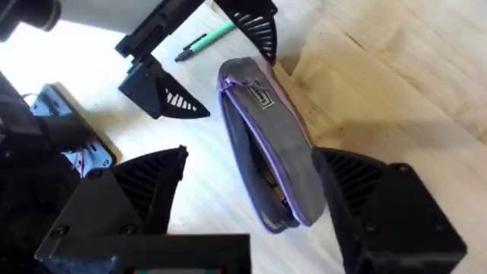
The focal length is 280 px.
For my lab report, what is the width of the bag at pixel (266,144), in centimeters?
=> About 8.8 cm.
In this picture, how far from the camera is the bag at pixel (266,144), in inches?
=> It's about 11.8 in away.
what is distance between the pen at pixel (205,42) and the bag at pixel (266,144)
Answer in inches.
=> Around 7.9 in, point to point.
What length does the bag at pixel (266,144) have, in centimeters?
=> 22.0 cm, roughly.
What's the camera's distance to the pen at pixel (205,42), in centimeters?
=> Close to 41.1 cm.
